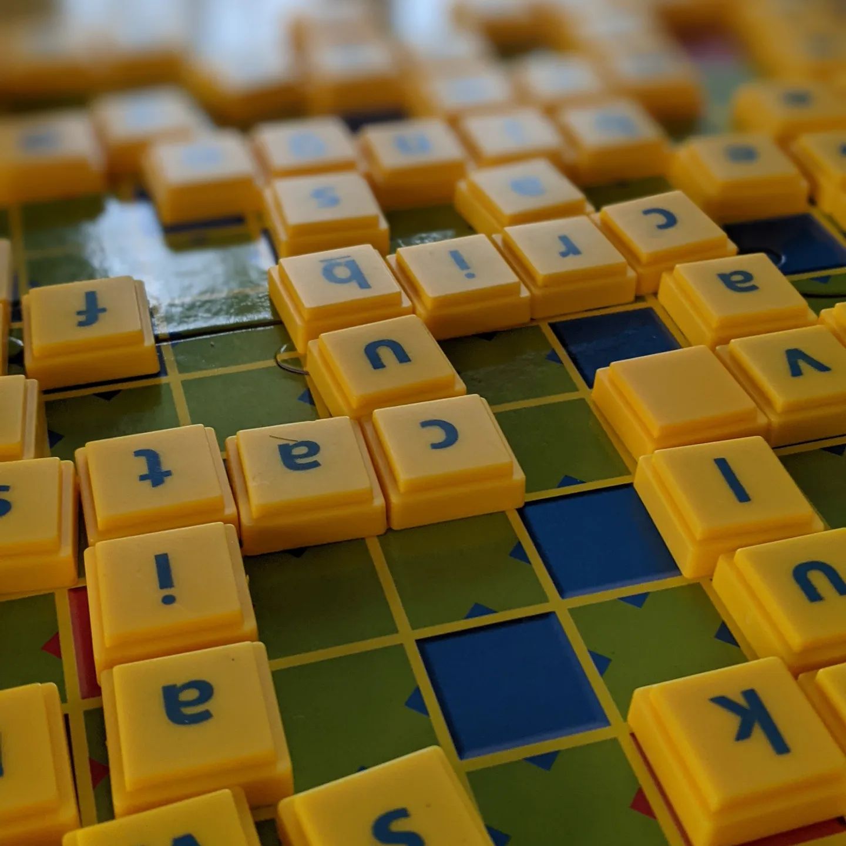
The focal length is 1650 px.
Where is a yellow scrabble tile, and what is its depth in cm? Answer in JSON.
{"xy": [194, 728], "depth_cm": 17.4}
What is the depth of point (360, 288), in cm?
22.9
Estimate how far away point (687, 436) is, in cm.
20.9
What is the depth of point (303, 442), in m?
0.204
